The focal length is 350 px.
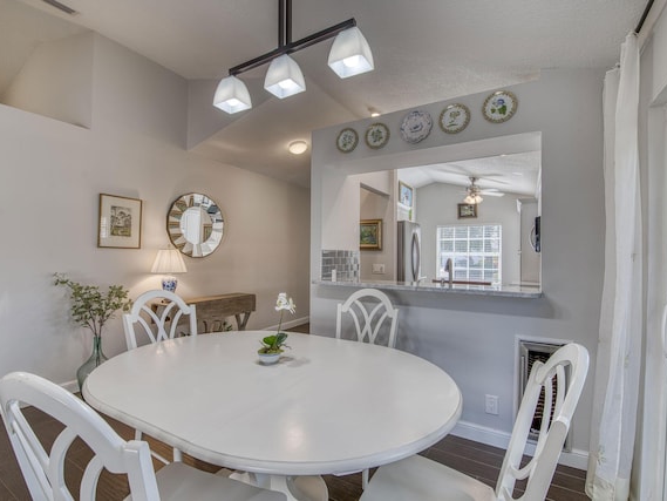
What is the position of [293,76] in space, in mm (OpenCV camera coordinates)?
(-196, -843, 1680)

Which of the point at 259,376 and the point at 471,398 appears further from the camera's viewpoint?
the point at 471,398

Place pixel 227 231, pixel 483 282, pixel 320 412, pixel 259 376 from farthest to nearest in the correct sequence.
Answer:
pixel 483 282 → pixel 227 231 → pixel 259 376 → pixel 320 412

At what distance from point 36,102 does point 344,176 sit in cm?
331

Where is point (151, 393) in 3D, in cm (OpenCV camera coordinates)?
(-64, 51, 121)

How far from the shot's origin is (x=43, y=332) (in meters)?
2.77

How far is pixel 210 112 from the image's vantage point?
12.3ft

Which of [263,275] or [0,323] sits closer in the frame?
[0,323]

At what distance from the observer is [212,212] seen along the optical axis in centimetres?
418

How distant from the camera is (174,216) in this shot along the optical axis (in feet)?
12.3

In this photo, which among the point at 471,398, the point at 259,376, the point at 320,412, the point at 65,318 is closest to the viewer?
the point at 320,412

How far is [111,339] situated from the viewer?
3238 mm

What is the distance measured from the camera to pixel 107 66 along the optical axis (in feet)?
10.2

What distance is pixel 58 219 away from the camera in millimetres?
2835

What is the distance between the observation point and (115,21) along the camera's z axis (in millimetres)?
2746

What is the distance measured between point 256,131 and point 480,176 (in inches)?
143

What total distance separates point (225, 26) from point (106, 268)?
2323 mm

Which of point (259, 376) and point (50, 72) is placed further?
point (50, 72)

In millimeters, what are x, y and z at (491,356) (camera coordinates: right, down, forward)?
(1034, 692, 2297)

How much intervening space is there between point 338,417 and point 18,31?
14.7ft

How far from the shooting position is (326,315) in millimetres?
3009

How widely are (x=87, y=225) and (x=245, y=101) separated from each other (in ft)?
6.89

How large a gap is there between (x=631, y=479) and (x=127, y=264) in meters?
3.93
